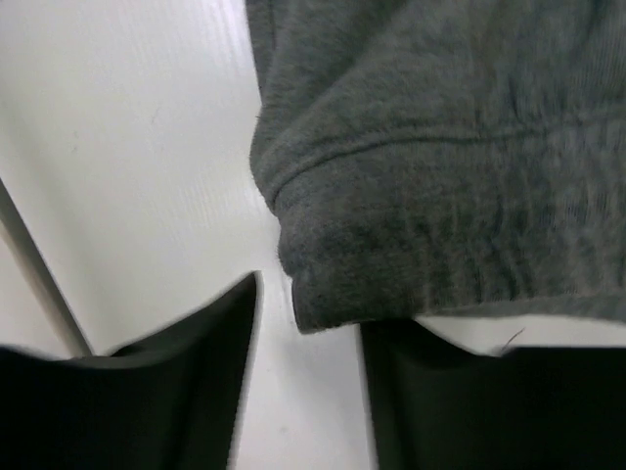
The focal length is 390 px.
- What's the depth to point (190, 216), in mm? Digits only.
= 181
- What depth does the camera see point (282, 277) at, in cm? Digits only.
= 18.3
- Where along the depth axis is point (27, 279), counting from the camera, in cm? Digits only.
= 22.1
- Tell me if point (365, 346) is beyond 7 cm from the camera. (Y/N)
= Y.
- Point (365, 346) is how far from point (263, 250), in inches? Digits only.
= 2.8
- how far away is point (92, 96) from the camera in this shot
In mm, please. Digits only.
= 167
